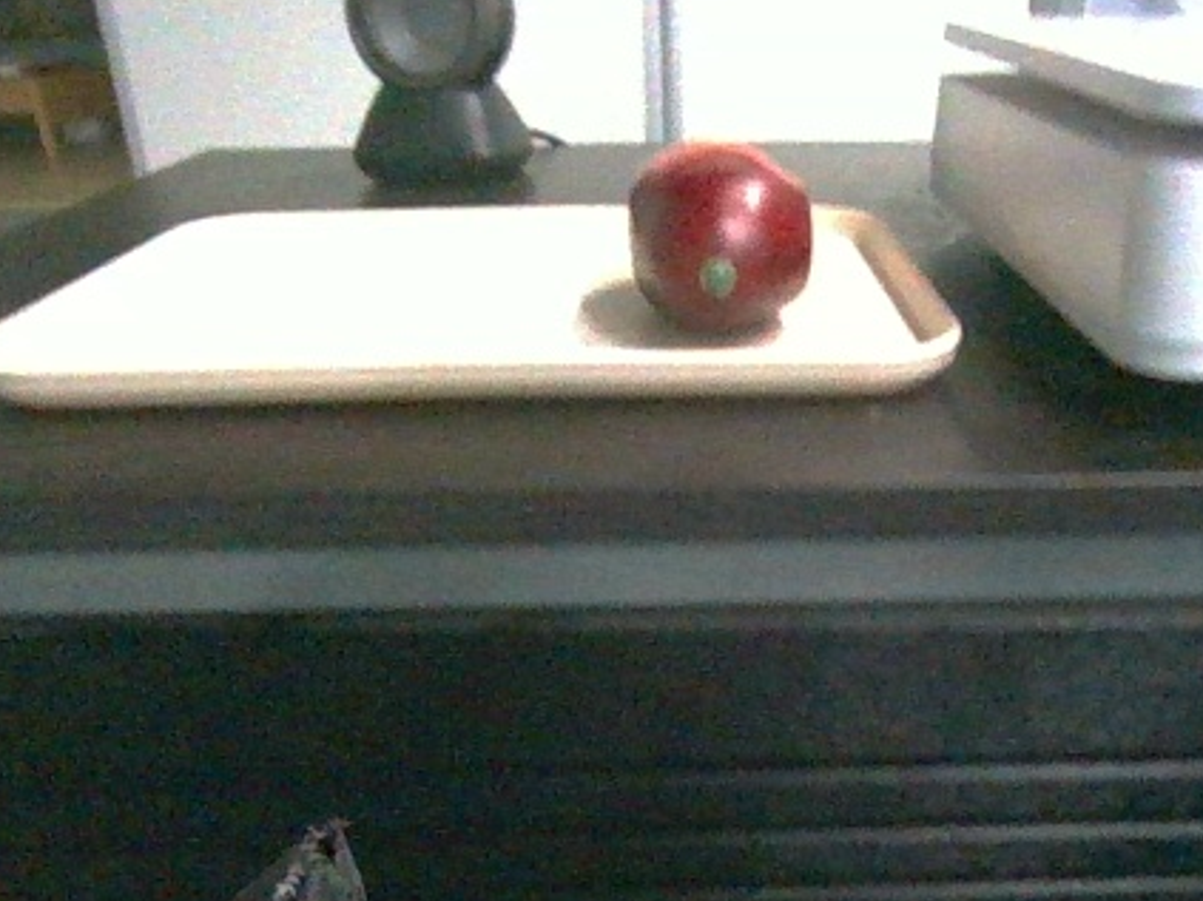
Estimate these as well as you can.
Suppose a sound pulse were emitted from the camera. Which would it hit sooner, the black scanner or the red apple? the red apple
Which word wrongly describes where the red apple is relative to the black scanner, left or right? left
If the camera may only move in a straight line, which of the black scanner or the red apple is the shorter trip to bump? the red apple
Which of the two gets the smaller horizontal pixel coordinate, the black scanner or the red apple? the black scanner
